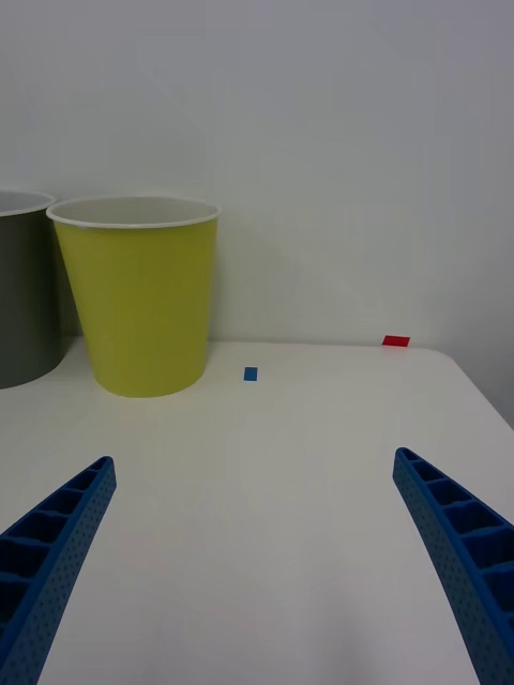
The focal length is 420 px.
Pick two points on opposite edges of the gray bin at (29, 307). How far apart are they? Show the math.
Actual size ≈ 26.1 cm
Edges: (31, 193), (31, 379)
Size in the image = 379 - 193 = 186 px
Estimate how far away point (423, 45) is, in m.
0.517
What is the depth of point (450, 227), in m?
0.626
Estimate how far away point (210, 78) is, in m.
0.538
